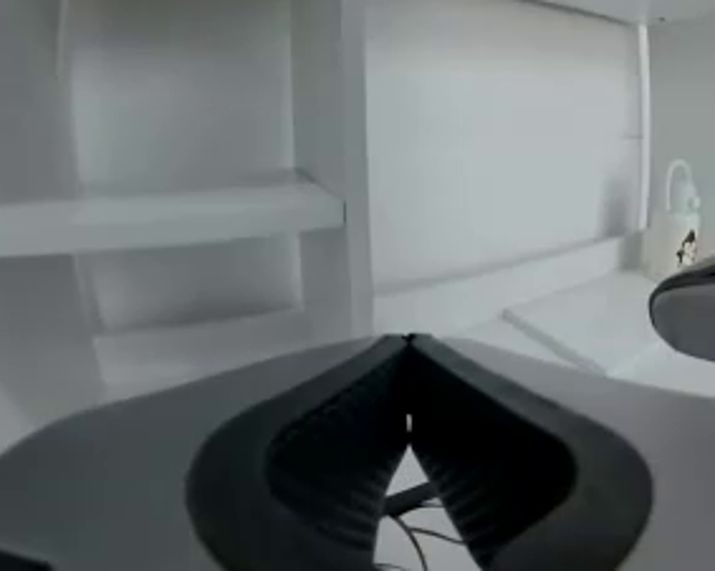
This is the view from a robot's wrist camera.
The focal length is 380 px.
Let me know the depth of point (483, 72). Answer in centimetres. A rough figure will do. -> Roughly 46 centimetres.
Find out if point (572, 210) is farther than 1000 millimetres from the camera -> No.
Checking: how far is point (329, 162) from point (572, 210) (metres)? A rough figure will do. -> Roughly 0.54 metres.
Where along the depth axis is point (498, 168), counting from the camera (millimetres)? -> Roughly 526 millimetres.
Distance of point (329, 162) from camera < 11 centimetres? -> No.
